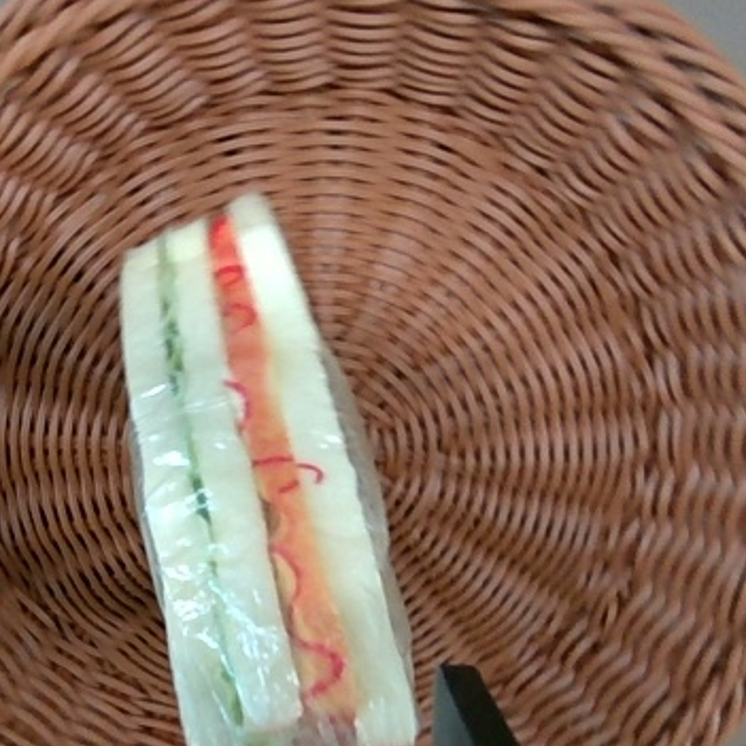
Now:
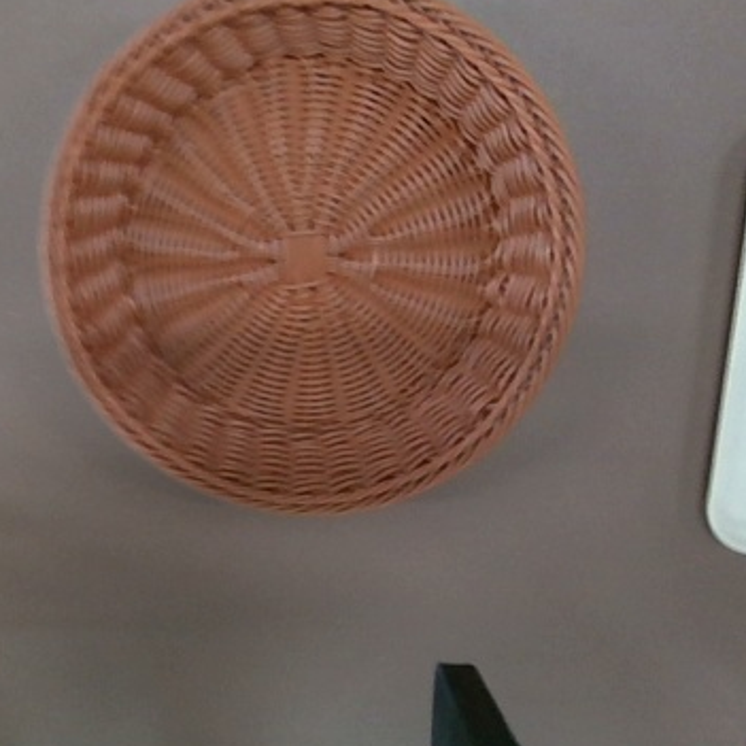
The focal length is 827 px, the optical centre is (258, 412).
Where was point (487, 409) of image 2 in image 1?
out of view
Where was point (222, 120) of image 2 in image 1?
[239, 163]
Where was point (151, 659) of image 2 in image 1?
out of view
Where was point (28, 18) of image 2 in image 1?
out of view
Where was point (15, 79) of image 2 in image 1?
out of view
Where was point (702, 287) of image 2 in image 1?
out of view
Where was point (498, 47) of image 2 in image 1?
out of view
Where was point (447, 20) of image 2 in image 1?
out of view
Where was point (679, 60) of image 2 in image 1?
out of view
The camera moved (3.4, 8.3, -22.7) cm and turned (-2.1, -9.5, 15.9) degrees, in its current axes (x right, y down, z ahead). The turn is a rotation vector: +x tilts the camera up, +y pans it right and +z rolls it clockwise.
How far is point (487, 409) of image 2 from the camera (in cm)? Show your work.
Same point in image 1: out of view, so can't triangulate
Estimated depth ≈ 46.8 cm
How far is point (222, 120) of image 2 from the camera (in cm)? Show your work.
Same point in image 1: (239, 163)
Lens distortion: small
Without the rotation = (239, 163) rotated by (2.1, 9.5, -15.9) degrees = (303, 125)
Parallax in x = 303 - 222 = 81 px
Pixels from centre = 303 - 258 = 45 px
Depth = (focal length · move right - pixels from centre · move ahead) / parallax = (827 · 3.4 - 45 · (-22.7)) / 81 = (2811.8 - (-1021.5)) / 81 = 3833.3 / 81 = 47.3 cm
